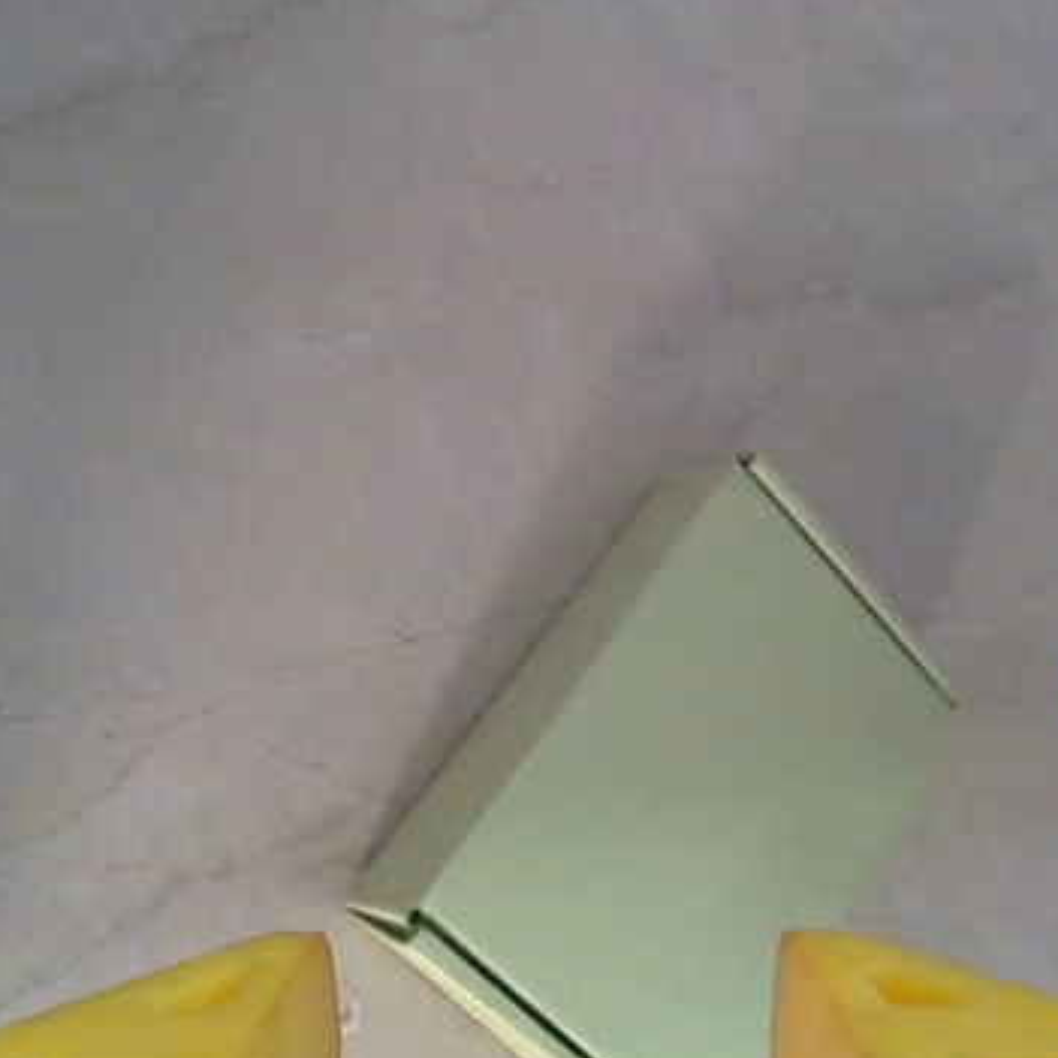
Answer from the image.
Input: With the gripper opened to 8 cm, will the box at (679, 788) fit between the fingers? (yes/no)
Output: No.
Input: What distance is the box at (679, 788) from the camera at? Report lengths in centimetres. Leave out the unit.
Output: 28.8
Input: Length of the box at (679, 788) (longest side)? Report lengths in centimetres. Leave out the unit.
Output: 15.2
